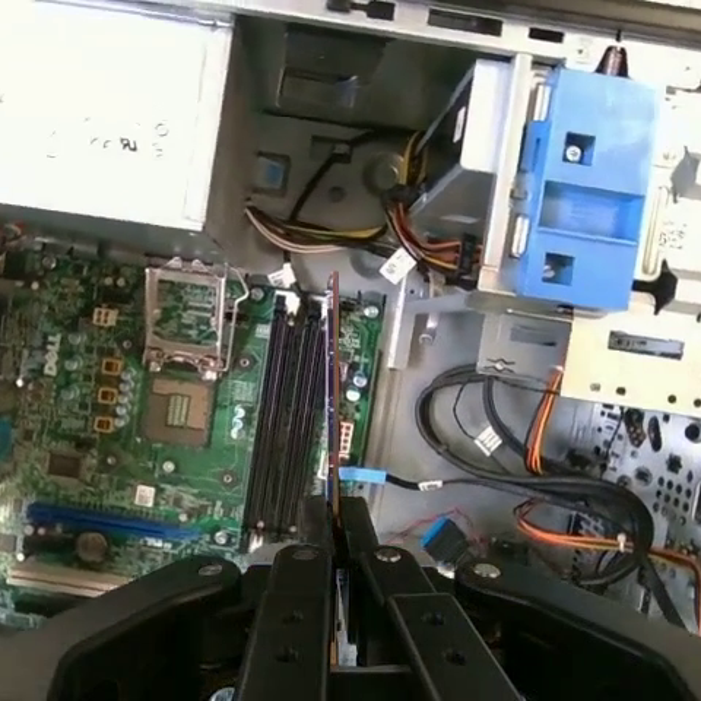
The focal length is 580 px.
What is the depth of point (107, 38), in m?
0.213
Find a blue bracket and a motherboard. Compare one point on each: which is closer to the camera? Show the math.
Blue bracket: at (586, 164), depth ~ 20.5 cm
Motherboard: at (132, 456), depth ~ 36.5 cm
Comparison: 20.5 < 36.5
Answer: blue bracket
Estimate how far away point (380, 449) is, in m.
0.377
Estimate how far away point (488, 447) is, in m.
0.370
